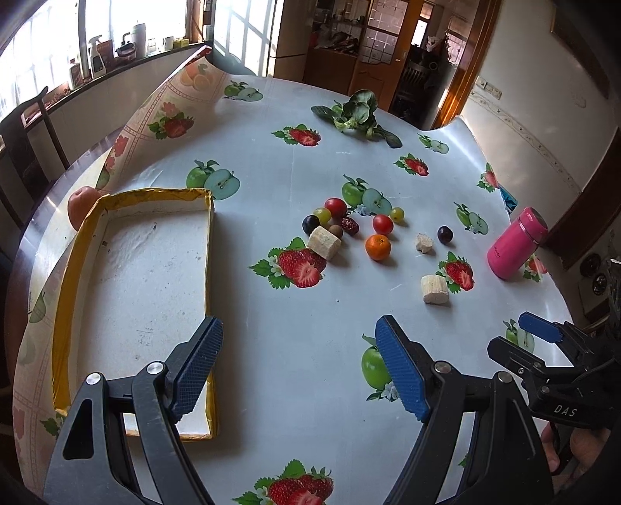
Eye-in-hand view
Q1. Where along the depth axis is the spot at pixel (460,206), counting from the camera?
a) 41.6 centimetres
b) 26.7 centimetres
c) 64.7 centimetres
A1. a

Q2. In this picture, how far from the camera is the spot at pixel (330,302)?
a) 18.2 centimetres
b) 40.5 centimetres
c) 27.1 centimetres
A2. c

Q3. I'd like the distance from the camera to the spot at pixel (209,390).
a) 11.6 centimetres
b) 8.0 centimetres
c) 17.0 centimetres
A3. c

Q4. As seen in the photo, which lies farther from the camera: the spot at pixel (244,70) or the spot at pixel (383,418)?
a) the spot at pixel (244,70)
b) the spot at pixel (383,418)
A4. a

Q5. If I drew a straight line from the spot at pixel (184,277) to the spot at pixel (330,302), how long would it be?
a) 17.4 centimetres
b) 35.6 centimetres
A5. a

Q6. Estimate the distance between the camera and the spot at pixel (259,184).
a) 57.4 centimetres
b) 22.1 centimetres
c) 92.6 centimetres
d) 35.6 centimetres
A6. d

